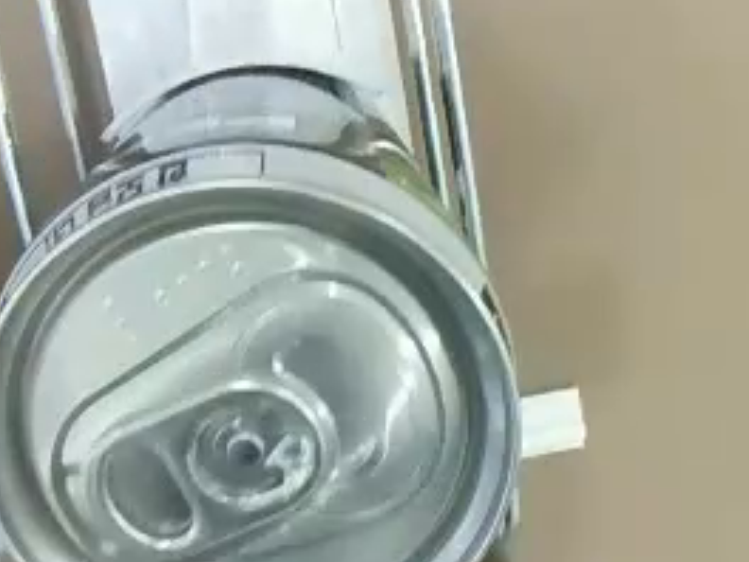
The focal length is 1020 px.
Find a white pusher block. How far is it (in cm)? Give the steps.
Position in the image: (265, 15)
Endpoints: (187, 16), (335, 13)
Apparent size = √((335 - 187)² + (16 - 13)²) = 148 px
Real size ≈ 3.3 cm
Depth = focal length × real size / apparent size = 1020 × 3.3 / 148 = 22.7 cm
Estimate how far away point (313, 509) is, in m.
0.11
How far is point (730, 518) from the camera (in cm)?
28.4
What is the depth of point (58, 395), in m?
0.10
